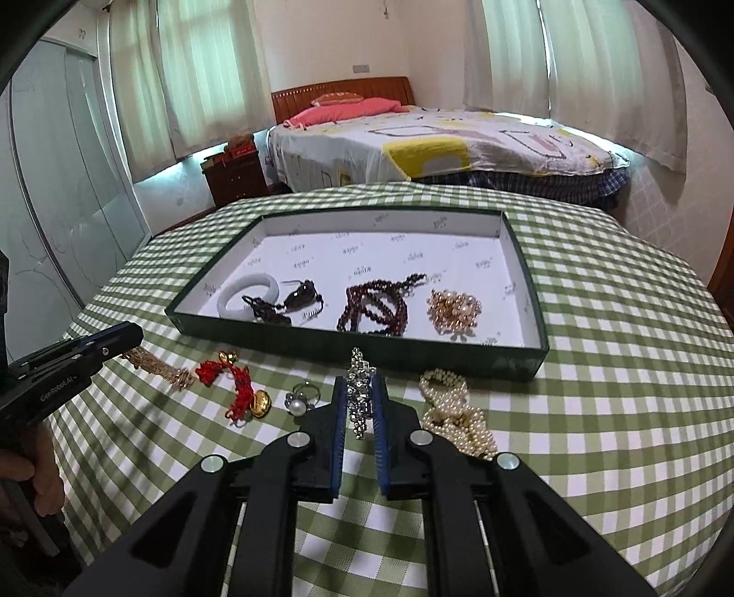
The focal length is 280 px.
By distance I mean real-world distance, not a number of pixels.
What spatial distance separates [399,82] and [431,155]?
2509 millimetres

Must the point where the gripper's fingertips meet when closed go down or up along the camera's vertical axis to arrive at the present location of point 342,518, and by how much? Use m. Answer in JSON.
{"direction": "down", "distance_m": 0.074}

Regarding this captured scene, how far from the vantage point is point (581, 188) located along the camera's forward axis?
2.497 ft

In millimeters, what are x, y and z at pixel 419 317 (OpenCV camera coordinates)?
(51, 1, 228)

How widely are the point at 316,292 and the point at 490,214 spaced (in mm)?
220

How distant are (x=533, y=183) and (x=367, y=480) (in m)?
0.896

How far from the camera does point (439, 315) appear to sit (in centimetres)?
21.7

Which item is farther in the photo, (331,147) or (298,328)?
(331,147)

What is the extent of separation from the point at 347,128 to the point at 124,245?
183.8 centimetres

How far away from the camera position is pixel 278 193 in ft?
7.263

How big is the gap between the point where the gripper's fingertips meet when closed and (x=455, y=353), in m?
0.070

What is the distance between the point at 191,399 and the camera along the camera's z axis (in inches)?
7.78

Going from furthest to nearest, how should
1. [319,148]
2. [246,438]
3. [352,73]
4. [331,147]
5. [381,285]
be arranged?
[352,73] > [319,148] > [331,147] > [381,285] > [246,438]

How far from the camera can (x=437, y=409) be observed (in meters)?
0.153

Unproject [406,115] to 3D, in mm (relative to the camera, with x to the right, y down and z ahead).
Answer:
(320, -1326, 1496)

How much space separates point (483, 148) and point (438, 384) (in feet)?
2.152

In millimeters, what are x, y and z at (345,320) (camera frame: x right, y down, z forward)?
(-10, 4, 234)

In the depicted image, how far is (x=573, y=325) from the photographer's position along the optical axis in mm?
194

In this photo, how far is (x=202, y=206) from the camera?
7.075ft

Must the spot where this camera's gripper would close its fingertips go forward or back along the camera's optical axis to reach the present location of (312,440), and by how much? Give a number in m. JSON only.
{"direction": "back", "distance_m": 0.055}

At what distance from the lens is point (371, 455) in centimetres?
15.3

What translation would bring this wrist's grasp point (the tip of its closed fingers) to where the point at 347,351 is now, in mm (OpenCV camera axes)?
(-8, -12, 62)

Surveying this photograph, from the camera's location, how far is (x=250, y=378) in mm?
204

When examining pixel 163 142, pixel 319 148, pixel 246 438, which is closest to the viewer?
pixel 246 438

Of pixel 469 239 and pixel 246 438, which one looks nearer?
pixel 246 438

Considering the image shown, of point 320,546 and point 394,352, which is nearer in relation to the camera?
point 320,546

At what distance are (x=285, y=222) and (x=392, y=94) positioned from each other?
2.725m
